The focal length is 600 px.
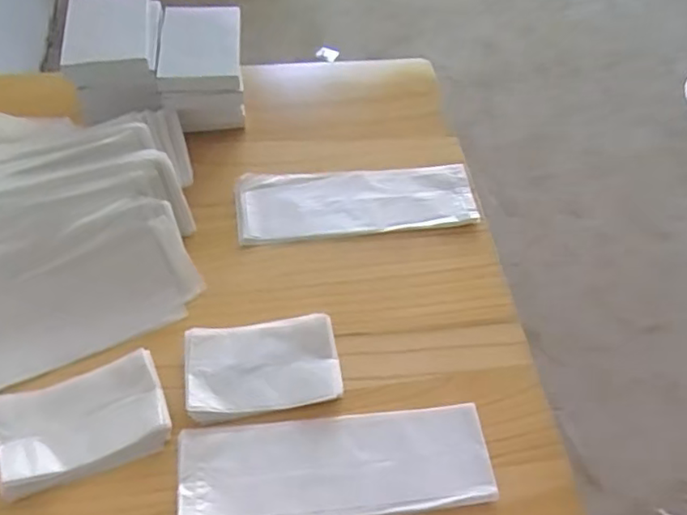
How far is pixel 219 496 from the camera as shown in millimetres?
466

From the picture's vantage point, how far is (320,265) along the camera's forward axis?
60.0cm

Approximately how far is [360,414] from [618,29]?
138.5 centimetres

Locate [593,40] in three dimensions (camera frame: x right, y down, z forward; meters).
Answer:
(0.628, -0.545, 1.517)

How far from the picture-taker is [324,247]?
0.614m

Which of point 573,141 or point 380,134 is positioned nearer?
point 380,134

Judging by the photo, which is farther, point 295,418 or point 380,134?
point 380,134

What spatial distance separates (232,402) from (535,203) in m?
0.941

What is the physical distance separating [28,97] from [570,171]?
3.477 ft

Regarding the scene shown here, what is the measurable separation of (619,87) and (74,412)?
4.646 feet

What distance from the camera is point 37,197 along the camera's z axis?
0.553 meters

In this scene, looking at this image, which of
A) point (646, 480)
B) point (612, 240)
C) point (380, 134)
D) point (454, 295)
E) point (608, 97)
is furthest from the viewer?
point (608, 97)

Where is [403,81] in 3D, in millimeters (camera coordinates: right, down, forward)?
(76, -225, 770)

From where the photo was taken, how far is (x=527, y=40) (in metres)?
1.568

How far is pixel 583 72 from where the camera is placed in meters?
1.488

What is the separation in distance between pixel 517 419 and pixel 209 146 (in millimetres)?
424

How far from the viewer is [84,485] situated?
467mm

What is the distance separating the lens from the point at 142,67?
23.87 inches

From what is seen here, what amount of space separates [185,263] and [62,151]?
6.59 inches

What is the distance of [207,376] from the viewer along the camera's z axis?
51.1 cm

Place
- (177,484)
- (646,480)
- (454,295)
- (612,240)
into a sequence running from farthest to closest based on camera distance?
(612,240)
(646,480)
(454,295)
(177,484)

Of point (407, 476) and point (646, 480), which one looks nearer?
point (407, 476)

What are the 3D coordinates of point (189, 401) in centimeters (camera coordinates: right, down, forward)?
(-12.6, 11.8, 49.5)
